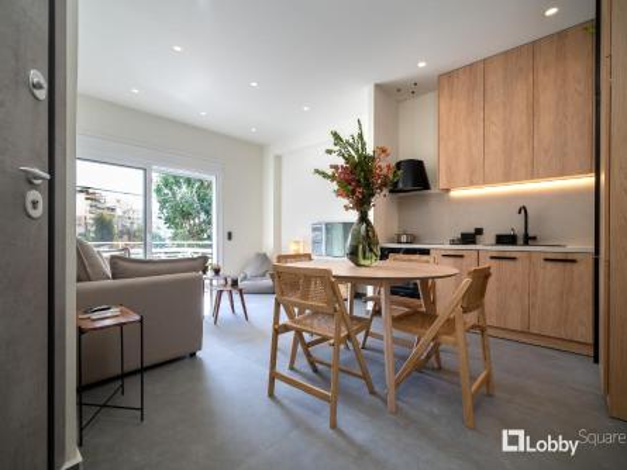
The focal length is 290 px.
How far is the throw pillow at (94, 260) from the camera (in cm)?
207.8
